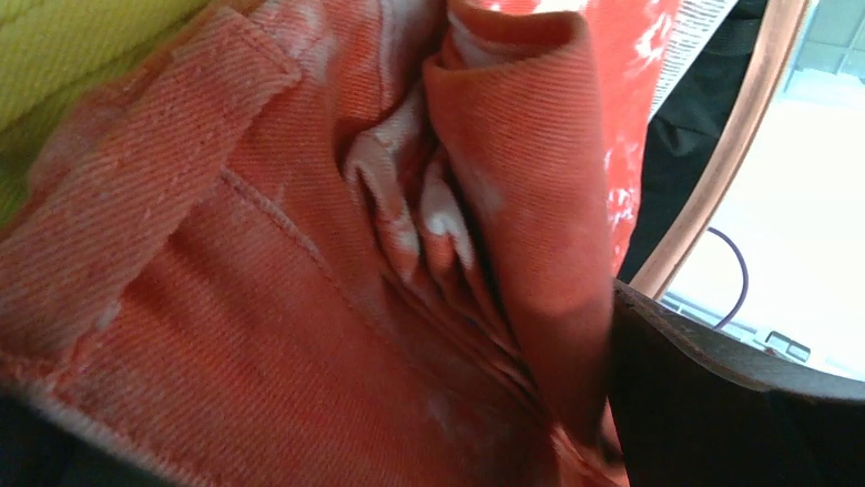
(1) Would the left arm have the shorter reach to the cloth seen at (x=302, y=231), if arms stood at the photo's left and right edges?
Solution: Yes
(2) If this photo were printed on thin paper and viewed from the back against a light, which side would the yellow garment seen at (x=92, y=7) be on, right or left?
Solution: Right
(3) To put the yellow garment seen at (x=92, y=7) at the image centre by turning the camera, should the camera turn left or right?
Solution: Left
